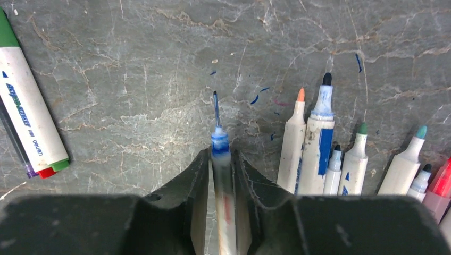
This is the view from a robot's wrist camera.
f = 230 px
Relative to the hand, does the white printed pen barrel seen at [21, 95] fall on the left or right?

Left

